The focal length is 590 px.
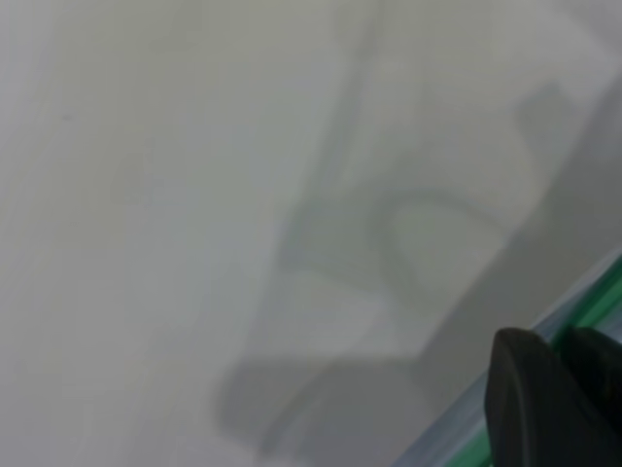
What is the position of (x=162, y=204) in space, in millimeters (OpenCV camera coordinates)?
(-63, -15, 245)

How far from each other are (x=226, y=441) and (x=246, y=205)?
0.303 ft

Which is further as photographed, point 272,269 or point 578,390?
point 272,269

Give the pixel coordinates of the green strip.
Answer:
[603,306]

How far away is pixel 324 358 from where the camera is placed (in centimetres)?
23.5

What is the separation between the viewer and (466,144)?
0.817 feet

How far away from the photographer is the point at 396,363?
231 mm

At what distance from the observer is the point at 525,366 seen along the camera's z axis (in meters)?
0.109

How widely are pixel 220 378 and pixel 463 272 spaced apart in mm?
105

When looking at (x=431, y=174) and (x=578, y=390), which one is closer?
(x=578, y=390)

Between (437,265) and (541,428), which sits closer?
(541,428)

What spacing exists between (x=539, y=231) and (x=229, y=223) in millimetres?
126

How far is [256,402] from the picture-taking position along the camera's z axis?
232 mm

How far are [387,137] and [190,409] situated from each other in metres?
0.135

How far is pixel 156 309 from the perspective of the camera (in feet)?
0.783

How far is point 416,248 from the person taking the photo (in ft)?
0.792

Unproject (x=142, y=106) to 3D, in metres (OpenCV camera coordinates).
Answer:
(-0.075, -0.057, 0.256)

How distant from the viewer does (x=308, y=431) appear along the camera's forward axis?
22.8 cm
